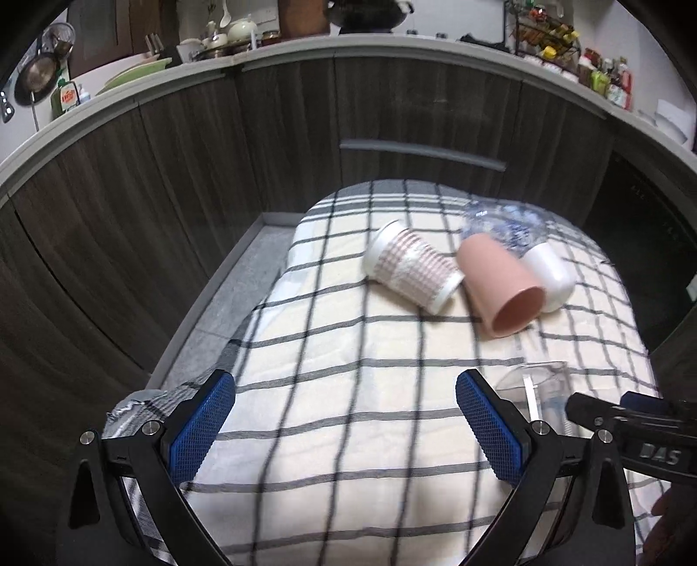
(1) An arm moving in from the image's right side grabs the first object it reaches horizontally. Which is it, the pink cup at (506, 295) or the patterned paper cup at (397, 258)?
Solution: the pink cup
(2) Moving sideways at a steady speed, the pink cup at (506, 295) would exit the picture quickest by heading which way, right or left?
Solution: right
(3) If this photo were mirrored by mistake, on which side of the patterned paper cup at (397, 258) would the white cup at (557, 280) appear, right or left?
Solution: left
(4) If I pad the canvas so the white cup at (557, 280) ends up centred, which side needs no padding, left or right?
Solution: left
